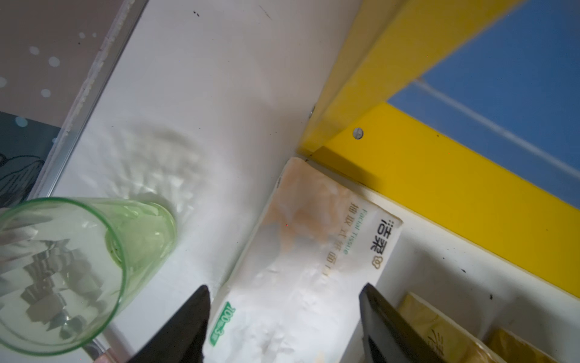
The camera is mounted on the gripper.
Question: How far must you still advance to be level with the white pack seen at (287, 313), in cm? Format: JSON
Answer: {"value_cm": 1.8}

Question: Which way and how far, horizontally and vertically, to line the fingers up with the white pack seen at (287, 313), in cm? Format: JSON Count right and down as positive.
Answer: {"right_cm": 0.1, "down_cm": 4.4}

